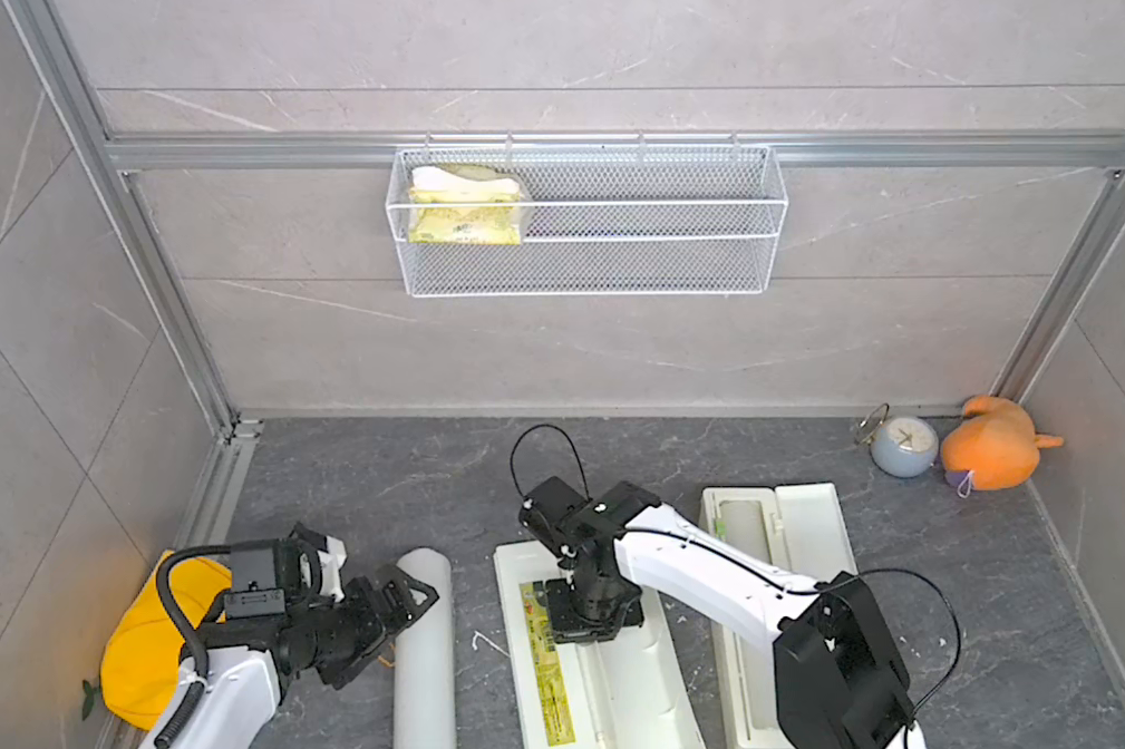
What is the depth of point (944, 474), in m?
1.12
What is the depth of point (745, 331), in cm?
115.6
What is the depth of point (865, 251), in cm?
105.4
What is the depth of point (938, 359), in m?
1.19
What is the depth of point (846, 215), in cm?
101.7
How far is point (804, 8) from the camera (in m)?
0.83
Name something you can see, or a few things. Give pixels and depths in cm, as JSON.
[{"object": "white wire mesh basket", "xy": [510, 220], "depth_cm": 88.4}, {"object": "orange plush toy", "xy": [996, 440], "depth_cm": 109.3}, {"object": "yellow packet in basket", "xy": [448, 204], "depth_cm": 88.5}]
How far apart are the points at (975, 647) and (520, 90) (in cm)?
84.1
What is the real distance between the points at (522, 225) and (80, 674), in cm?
72.3
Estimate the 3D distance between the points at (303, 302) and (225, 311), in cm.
11.6
